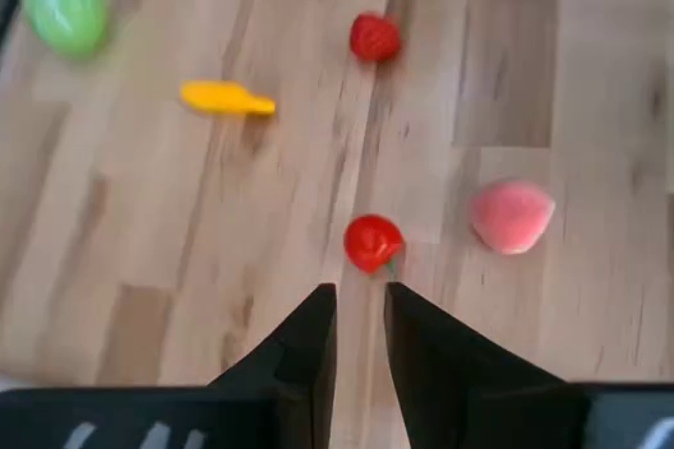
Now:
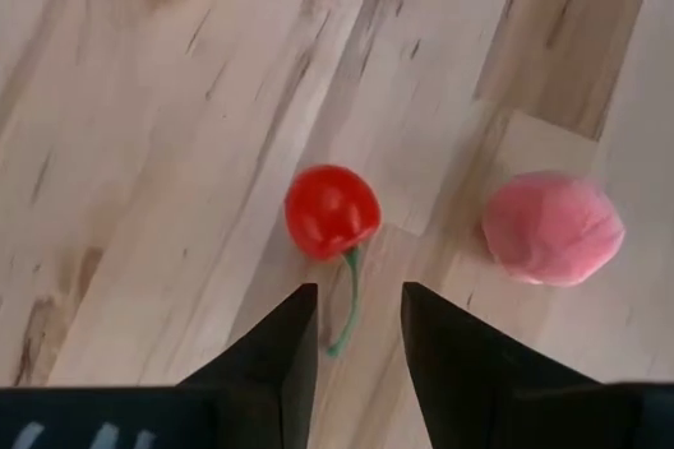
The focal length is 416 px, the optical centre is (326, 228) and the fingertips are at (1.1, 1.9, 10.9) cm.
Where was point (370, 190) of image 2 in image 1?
[392, 223]
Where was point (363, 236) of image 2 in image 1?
[391, 251]
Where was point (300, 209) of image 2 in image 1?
[352, 245]
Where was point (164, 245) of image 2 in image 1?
[284, 289]
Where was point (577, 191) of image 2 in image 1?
[511, 188]
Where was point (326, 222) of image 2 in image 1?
[367, 249]
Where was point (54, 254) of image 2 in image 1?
[228, 308]
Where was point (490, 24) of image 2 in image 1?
[451, 98]
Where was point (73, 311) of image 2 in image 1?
[244, 338]
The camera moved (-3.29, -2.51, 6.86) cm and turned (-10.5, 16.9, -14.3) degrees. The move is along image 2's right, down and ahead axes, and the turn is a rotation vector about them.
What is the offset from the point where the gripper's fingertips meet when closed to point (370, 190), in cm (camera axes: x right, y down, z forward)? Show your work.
In image 1: (392, 223)
Lens distortion: small
Without the rotation = (392, 223) rotated by (10.5, -16.9, 14.3) degrees = (278, 147)
Parallax in x = 278 - 370 = -92 px
Pixels from centre = 278 - 326 = -48 px
Depth = (focal length * move right - pixels from centre * move ahead) / parallax = (416 * (-3.29) - (-48) * 6.86) / (-92) = (-1368.64 - (-329.28)) / (-92) = -1039.36 / (-92) = 11.3 cm
Right of the camera = (x - centre x) * depth / focal length = (370 - 326) * 11.3 / 416 = 1.2 cm
Down from the camera = (y - centre y) * depth / focal length = (190 - 228) * 11.3 / 416 = -1.0 cm
From the fingertips = (right, down, depth) - fingertips = (1.2, -1.0, 11.3) - (1.1, 1.9, 10.9) = (0.1, -2.9, 0.4) cm
Would closing now pinch that exact spot? no
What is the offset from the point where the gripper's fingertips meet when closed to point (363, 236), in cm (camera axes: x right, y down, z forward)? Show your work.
In image 1: (391, 251)
Lens distortion: small
Without the rotation = (391, 251) rotated by (10.5, -16.9, 14.3) degrees = (270, 175)
Parallax in x = 270 - 363 = -93 px
Pixels from centre = 270 - 326 = -56 px
Depth = (focal length * move right - pixels from centre * move ahead) / parallax = (416 * (-3.29) - (-56) * 6.86) / (-93) = (-1368.64 - (-384.16)) / (-93) = -984.48 / (-93) = 10.6 cm
Right of the camera = (x - centre x) * depth / focal length = (363 - 326) * 10.6 / 416 = 0.9 cm
Down from the camera = (y - centre y) * depth / focal length = (236 - 228) * 10.6 / 416 = 0.2 cm
From the fingertips = (right, down, depth) - fingertips = (0.9, 0.2, 10.6) - (1.1, 1.9, 10.9) = (-0.2, -1.7, -0.3) cm
Would closing now pinch that exact spot? maybe
